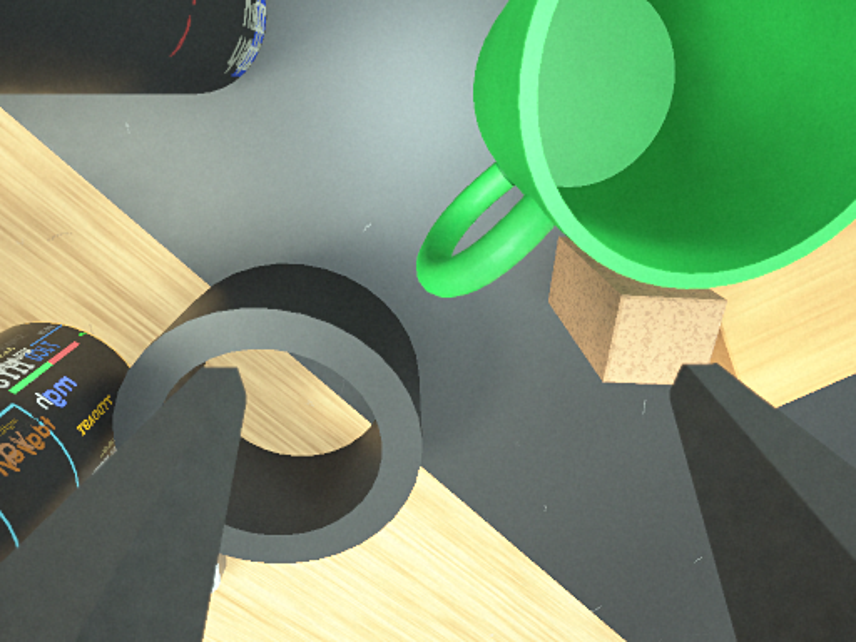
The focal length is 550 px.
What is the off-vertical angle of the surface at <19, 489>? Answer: about 0°
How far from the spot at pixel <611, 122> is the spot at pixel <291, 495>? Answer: about 7.4 inches
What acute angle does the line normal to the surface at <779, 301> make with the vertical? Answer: about 0°
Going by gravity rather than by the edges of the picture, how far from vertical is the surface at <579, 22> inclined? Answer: about 90°
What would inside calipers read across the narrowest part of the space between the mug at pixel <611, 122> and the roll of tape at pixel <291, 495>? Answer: about 1.2 inches
